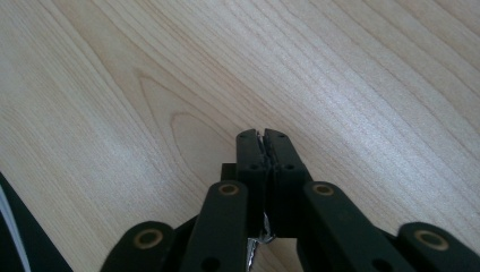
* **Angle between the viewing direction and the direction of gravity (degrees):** 9 degrees
